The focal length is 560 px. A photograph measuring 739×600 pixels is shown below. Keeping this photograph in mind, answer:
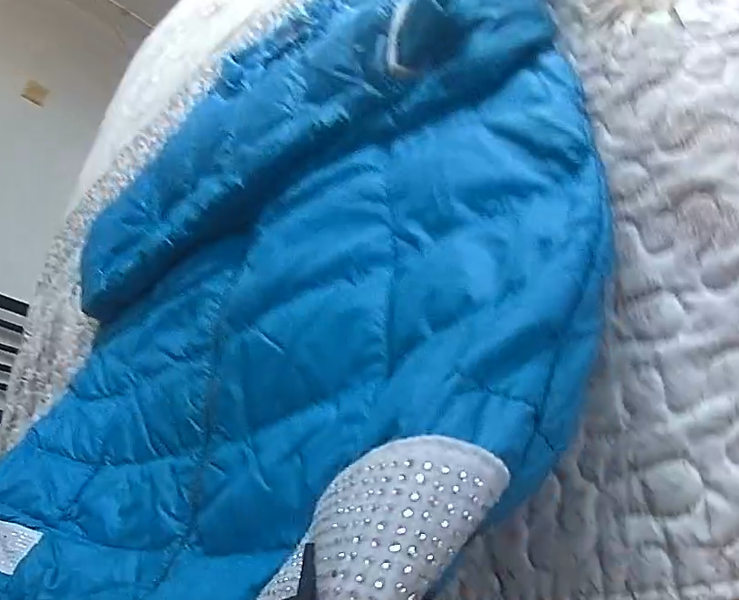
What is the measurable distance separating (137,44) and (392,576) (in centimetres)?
220.4

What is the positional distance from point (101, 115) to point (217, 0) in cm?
103.8

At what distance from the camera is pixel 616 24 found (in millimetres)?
258

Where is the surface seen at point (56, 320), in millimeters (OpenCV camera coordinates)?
(-445, 12, 710)

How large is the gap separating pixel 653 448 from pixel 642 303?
0.056 meters

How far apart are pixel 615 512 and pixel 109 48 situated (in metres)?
2.196

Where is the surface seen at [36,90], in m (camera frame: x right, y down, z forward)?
(-1.066, -0.757, 1.521)

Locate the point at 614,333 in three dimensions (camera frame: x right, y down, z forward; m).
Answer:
(0.094, 0.010, 0.200)

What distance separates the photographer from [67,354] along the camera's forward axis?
2.022 ft

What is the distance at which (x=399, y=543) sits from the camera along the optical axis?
0.097 m

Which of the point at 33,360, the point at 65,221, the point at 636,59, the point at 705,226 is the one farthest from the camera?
the point at 65,221

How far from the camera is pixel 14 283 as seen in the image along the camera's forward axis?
1316 mm

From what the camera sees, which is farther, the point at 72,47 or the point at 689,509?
the point at 72,47

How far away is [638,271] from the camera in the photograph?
0.202m

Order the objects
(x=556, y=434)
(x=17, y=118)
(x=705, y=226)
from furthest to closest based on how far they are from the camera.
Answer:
(x=17, y=118)
(x=705, y=226)
(x=556, y=434)

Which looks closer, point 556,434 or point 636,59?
point 556,434

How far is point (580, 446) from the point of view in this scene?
18.9cm

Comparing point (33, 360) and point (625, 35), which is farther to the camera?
point (33, 360)

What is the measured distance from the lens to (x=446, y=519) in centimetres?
10.2

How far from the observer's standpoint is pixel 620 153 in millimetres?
224

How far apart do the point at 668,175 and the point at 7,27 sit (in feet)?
6.725

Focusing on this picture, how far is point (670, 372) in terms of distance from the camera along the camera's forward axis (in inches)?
7.04

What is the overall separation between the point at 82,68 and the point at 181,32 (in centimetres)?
102.6
